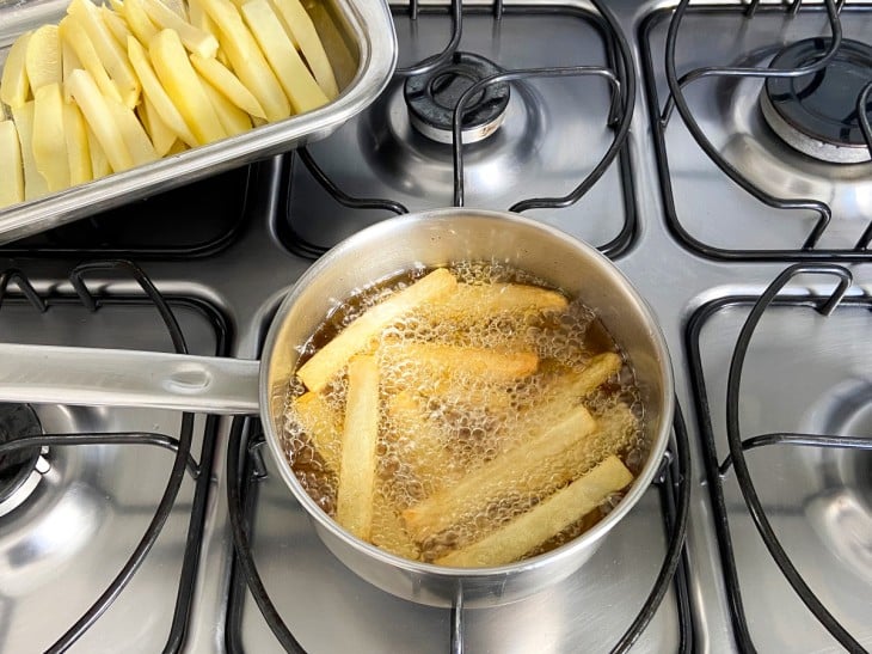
(1) Does the burner cap located at x=447, y=96 measure less than 2 cm from side to side?
Solution: no
(2) Where along the depth axis is the burner cap located at x=447, y=96, counting from the camera?
Solution: 67.3 cm
(3) Tell me how wide the french fry located at x=544, y=518 is.
Solution: 1.4 cm
(4) What would a ruler say the french fry located at x=544, y=518 is, lengthwise?
Solution: 8.9 cm
(5) In this picture, how far from the camera is the french fry located at x=544, y=518?
Solution: 51.9 cm
